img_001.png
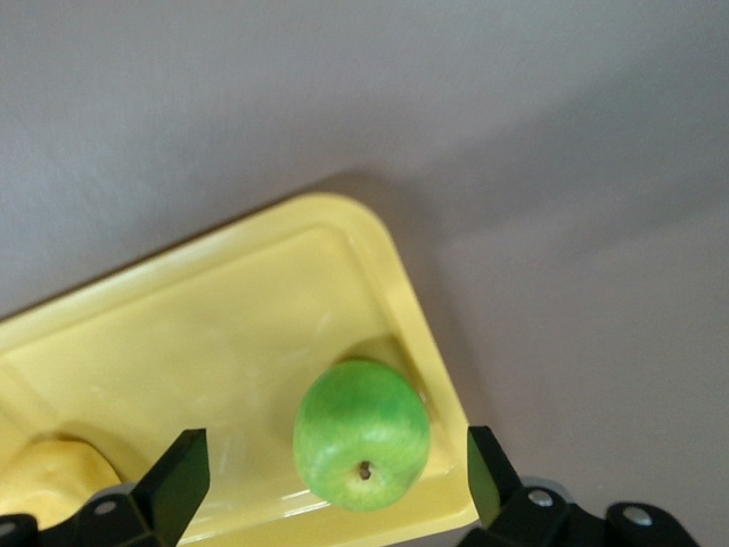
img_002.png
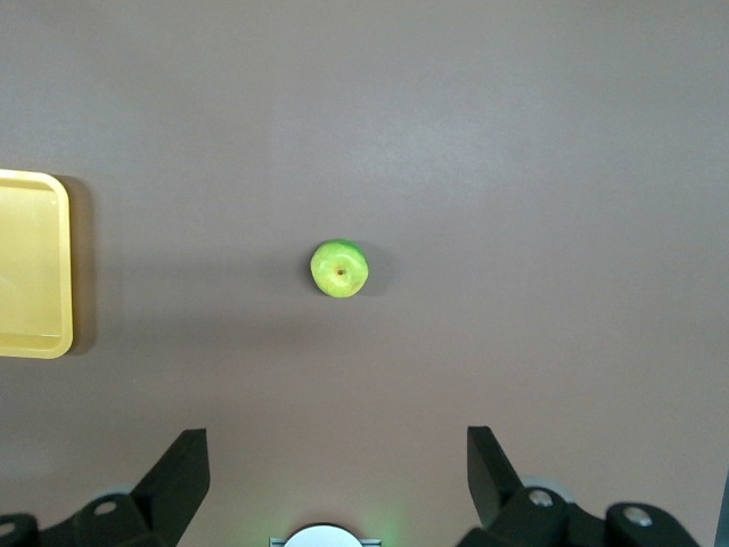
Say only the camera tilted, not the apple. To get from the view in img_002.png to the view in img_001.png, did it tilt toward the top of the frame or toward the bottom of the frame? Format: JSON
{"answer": "toward the top of the frame"}
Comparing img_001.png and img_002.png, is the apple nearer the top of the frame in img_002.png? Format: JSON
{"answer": "yes"}
